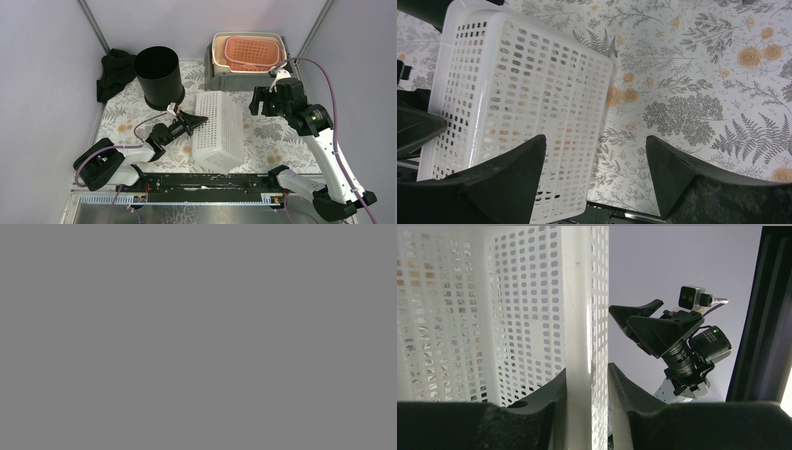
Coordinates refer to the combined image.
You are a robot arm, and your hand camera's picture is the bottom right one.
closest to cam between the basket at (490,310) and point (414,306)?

Point (414,306) is closest.

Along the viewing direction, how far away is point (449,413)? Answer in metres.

It's roughly 0.032 metres from the lens.

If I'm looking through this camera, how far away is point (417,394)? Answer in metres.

About 0.218 metres from the camera.

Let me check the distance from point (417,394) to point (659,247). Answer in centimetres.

Roughly 76.7 centimetres in a straight line.

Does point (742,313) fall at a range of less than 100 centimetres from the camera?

Yes.

